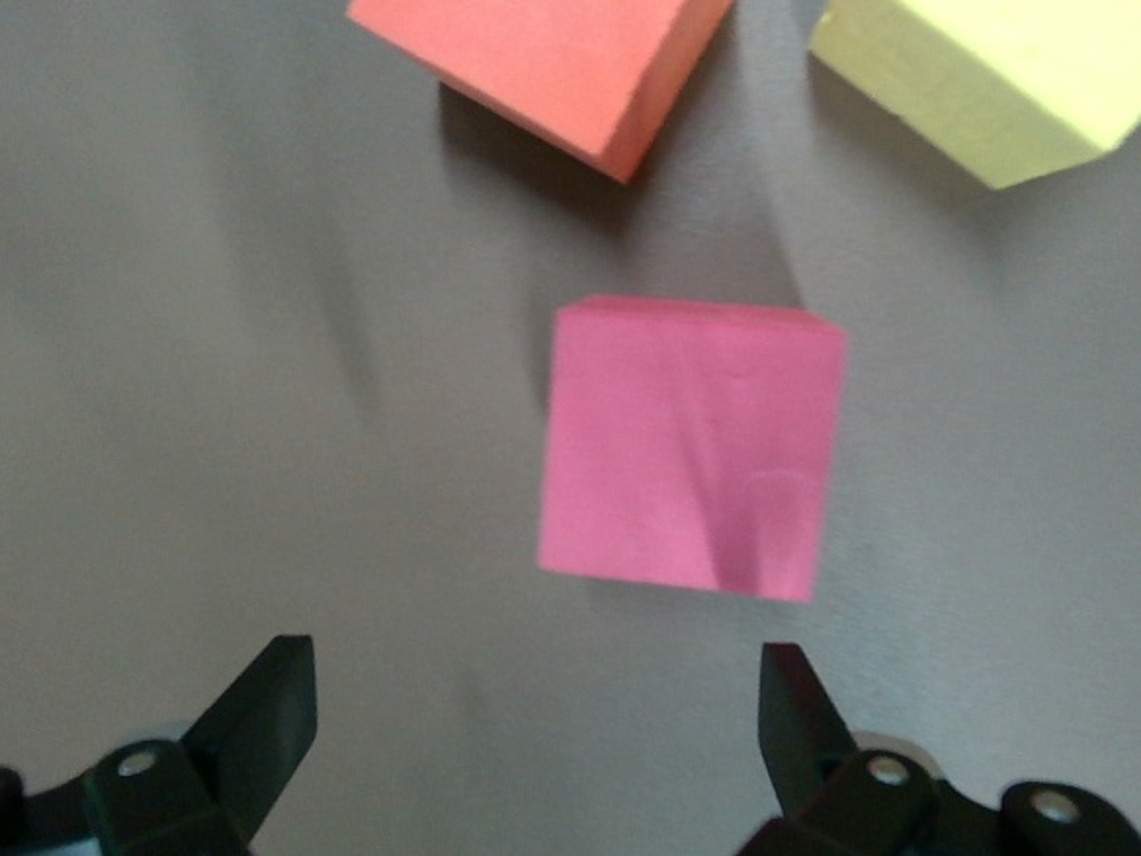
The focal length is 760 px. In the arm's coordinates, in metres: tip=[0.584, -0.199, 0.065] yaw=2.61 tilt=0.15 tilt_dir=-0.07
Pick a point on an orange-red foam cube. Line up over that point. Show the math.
Orange-red foam cube: at (551, 26)
Where the gripper would land: (583, 561)
Offset right in the image: about 0.005 m, after correcting for the viewing angle (in raw pixels, the point is left of the landing spot)
Offset up in the image: about 0.138 m
Image right, in the arm's axes = (cos(yaw), sin(yaw)) = (cos(2.61), sin(2.61)) = (-0.862, 0.507)
Image up, in the arm's axes = (-sin(yaw), cos(yaw)) = (-0.507, -0.862)
Move = offset right * image right + offset up * image up = 0.005 * (-0.862, 0.507) + 0.138 * (-0.507, -0.862) = (-0.074, -0.116) m
Target = tip + move = (0.584, -0.199) + (-0.074, -0.116) = (0.510, -0.315) m
Length of the move = sqrt((-0.074)^2 + (-0.116)^2) = 0.138 m
Already lined up (within 0.02 m)? 0.138 >= 0.02, so no
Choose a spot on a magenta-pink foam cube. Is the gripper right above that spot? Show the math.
Magenta-pink foam cube: at (688, 448)
Where the gripper would land: (583, 561)
Offset right in the image: about 0.032 m
Offset up in the image: about 0.050 m
Image right, in the arm's axes = (cos(yaw), sin(yaw)) = (cos(2.61), sin(2.61)) = (-0.862, 0.507)
Image up, in the arm's axes = (-sin(yaw), cos(yaw)) = (-0.507, -0.862)
Move = offset right * image right + offset up * image up = 0.032 * (-0.862, 0.507) + 0.050 * (-0.507, -0.862) = (-0.053, -0.027) m
Target = tip + move = (0.584, -0.199) + (-0.053, -0.027) = (0.531, -0.226) m
Length of the move = sqrt((-0.053)^2 + (-0.027)^2) = 0.059 m
Lined up (within 0.02 m)? 0.059 >= 0.02, so no
